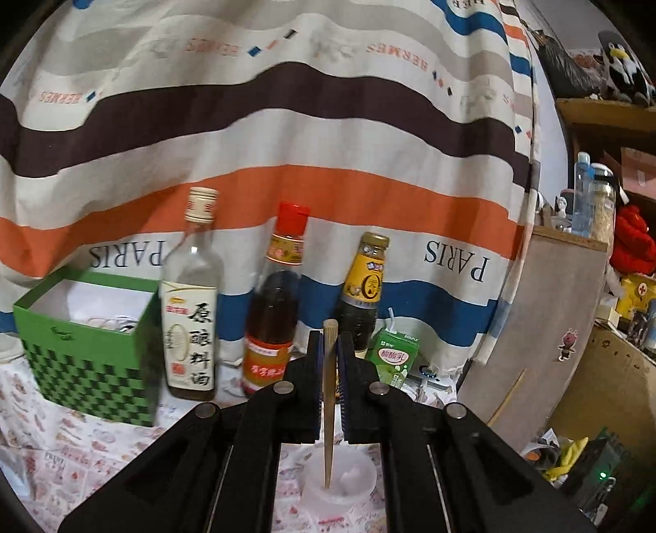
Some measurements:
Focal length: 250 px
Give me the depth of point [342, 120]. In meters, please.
0.261
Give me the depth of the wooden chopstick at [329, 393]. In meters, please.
0.119
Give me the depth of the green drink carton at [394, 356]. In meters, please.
0.352
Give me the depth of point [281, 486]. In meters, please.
0.285
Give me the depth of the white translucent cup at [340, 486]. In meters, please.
0.236
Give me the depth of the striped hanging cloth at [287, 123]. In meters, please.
0.238
